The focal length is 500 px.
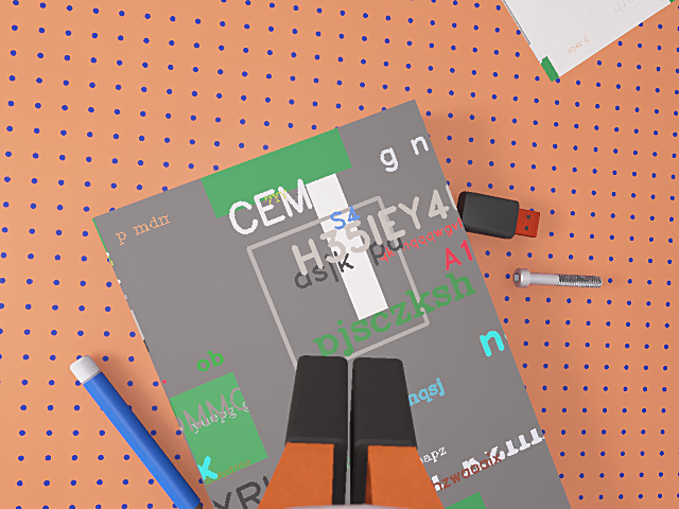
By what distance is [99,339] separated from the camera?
217 millimetres

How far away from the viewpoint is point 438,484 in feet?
0.71

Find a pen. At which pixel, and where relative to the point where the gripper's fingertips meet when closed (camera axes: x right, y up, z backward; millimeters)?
(135, 434), offset (-88, -46, -105)

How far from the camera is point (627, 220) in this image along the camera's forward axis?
24.9 cm

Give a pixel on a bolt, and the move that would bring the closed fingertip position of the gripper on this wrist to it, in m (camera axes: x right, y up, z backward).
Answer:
[554,279], offset (0.100, 0.018, -0.131)

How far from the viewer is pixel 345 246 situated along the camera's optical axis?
21.2cm

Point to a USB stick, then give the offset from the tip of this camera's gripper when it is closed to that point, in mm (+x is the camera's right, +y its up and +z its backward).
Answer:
[495, 216], offset (70, 47, -124)

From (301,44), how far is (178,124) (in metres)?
0.07

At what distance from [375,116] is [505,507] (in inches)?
7.12

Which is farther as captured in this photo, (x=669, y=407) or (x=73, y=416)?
(x=669, y=407)

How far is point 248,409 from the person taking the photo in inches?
8.12

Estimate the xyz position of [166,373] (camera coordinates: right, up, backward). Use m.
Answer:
(-0.070, -0.048, -0.202)

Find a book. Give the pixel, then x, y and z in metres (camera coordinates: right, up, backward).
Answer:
(328, 284), at (-0.005, -0.013, -0.211)

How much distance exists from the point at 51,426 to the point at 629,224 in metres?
0.28

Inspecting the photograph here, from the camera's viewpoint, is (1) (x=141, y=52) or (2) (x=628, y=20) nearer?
(1) (x=141, y=52)

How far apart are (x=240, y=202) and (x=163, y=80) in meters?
0.07

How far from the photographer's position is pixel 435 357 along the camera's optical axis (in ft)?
0.71

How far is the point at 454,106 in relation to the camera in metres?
0.24

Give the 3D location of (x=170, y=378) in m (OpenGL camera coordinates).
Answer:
(-0.068, -0.050, -0.202)

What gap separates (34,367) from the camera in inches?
8.39
